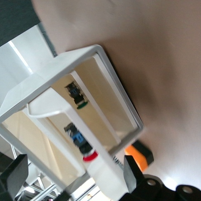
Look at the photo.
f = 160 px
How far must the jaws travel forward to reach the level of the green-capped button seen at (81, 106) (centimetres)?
31.3 centimetres

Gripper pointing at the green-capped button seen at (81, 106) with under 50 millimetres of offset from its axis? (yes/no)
Yes

